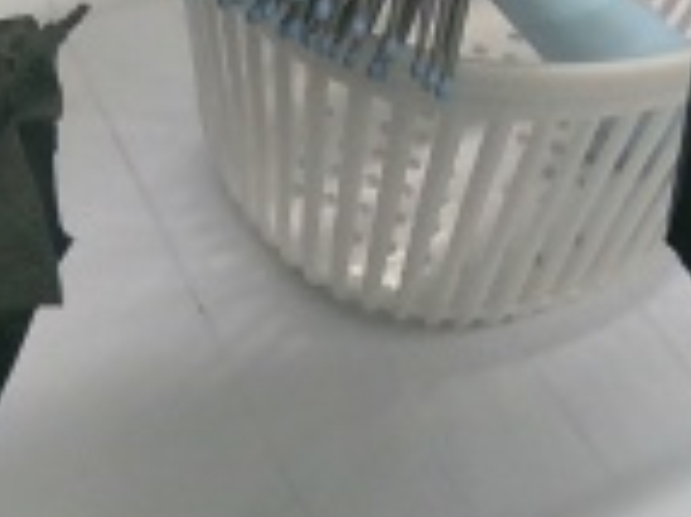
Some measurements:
If I drew a straight line from the surface at (84, 99) to the surface at (244, 200), how long would it be, in centimetres? Just the number.
5.6

Which has the lower depth value, the surface at (239, 142) or the surface at (108, 55)?
surface at (239, 142)

Which is at less depth: the surface at (446, 306) or the surface at (84, 99)?
surface at (446, 306)

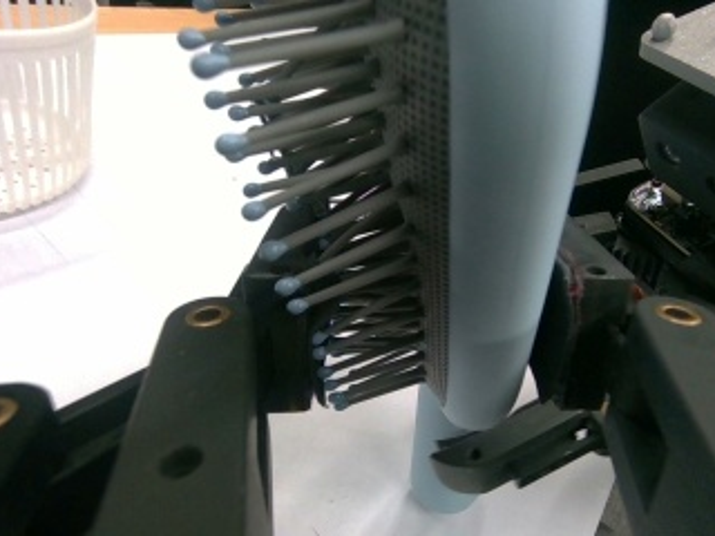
If I drew a straight line from the surface at (302, 128) to the surface at (168, 52), how long would it be, in centimetres? Just the number.
43.1

Which has the lower depth value, the surface at (613, 492) or the surface at (302, 128)?
surface at (302, 128)

Which is at less depth: the surface at (459, 378) or the surface at (278, 487)?
surface at (459, 378)

